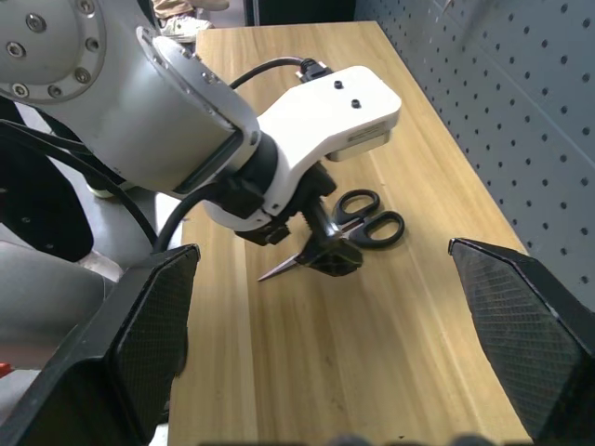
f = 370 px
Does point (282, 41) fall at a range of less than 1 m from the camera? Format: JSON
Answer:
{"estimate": true}
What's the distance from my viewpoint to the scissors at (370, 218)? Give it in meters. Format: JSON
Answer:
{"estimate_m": 0.321}
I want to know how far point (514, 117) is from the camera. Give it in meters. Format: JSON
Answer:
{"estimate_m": 0.297}
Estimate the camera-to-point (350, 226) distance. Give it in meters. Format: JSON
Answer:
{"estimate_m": 0.317}
